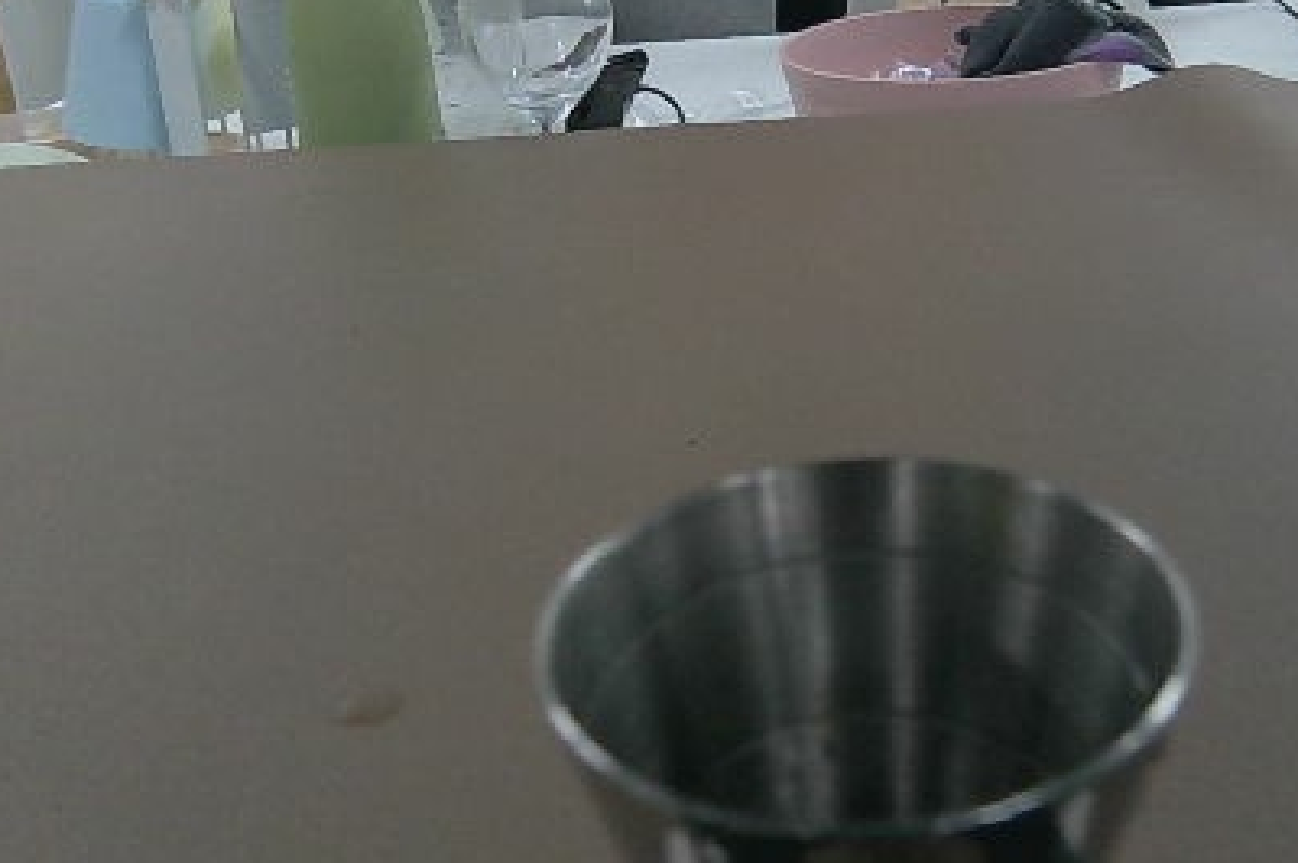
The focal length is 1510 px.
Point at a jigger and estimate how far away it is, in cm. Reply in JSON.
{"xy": [861, 699], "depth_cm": 16.3}
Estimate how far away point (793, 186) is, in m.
0.591
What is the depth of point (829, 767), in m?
0.162
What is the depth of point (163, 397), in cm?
44.0
